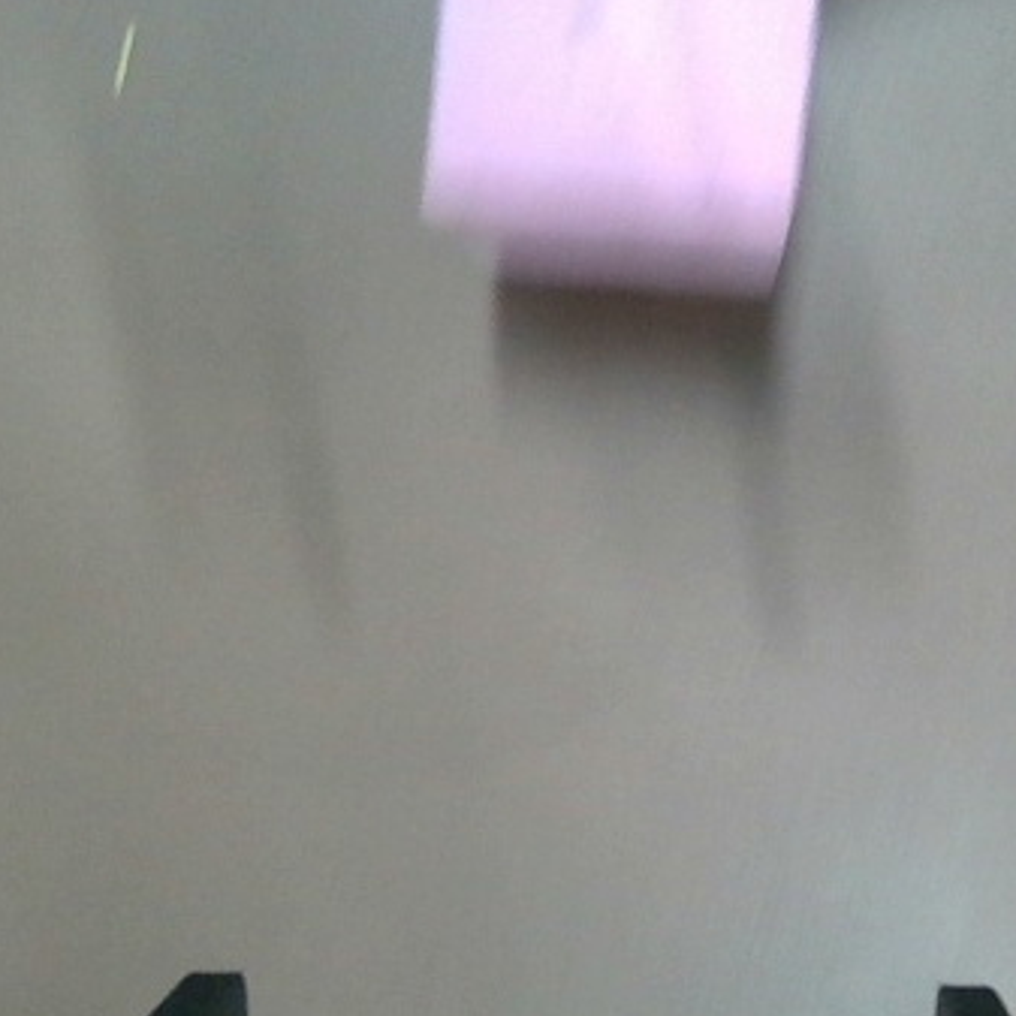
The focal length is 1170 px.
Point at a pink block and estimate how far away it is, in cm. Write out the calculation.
Pixel: (628, 34)
Opposite edges: (439, 53), (806, 85)
Apparent size = sqrt((806 - 439)**2 + (85 - 53)**2) = 368 px
Physical size ~ 5.9 cm
Depth = focal length * physical size / apparent size = 1170 * 5.9 / 368 = 18.8 cm
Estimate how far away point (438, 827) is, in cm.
26.0
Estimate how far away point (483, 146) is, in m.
0.19
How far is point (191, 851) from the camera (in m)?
0.26
